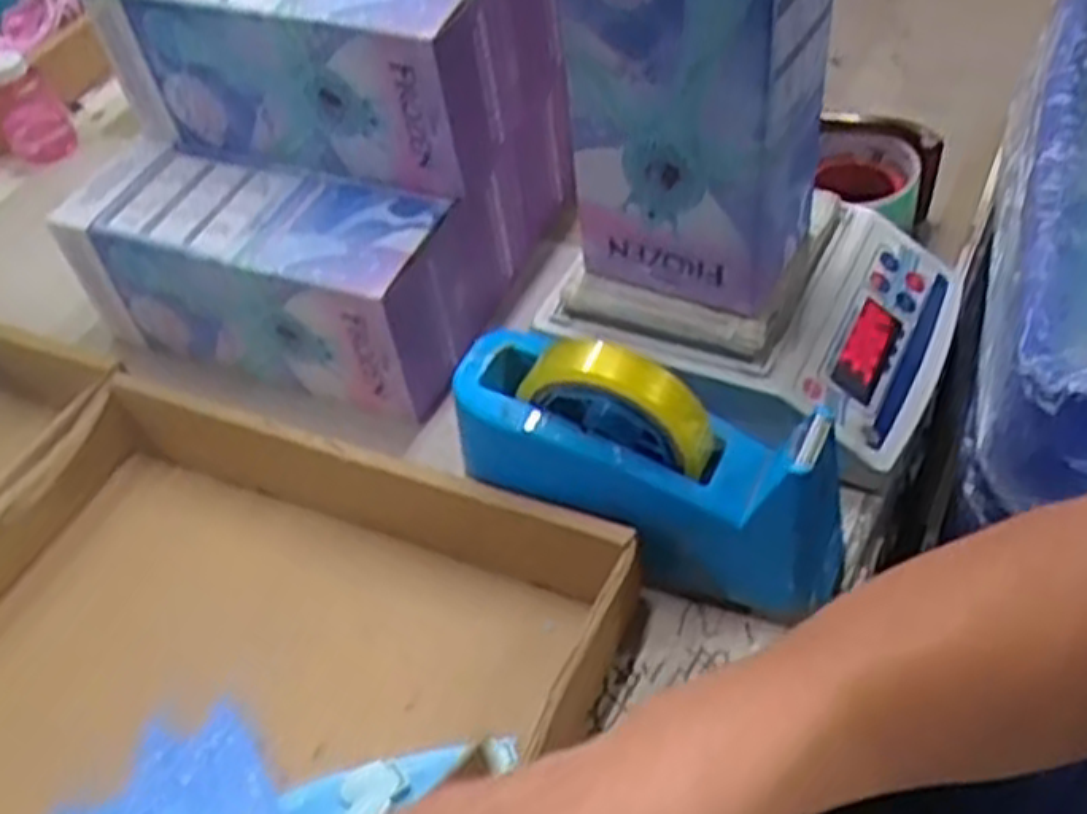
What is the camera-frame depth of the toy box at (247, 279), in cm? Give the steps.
Edges: (47, 220), (489, 316)
Physical span parallel to the image plane ≈ 29.2 cm
Span in the image = √((489 - 47)² + (316 - 220)²) = 452 px
Focal length ≈ 1070 px
Depth = focal length × physical span / span in the image = 1070 × 29.2 / 452 = 69.1 cm
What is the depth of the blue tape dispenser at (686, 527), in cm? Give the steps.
Edges: (456, 418), (842, 522)
Physical span parallel to the image plane ≈ 19.7 cm
Span in the image = √((842 - 456)² + (522 - 418)²) = 400 px
Depth = focal length × physical span / span in the image = 1070 × 19.7 / 400 = 52.7 cm
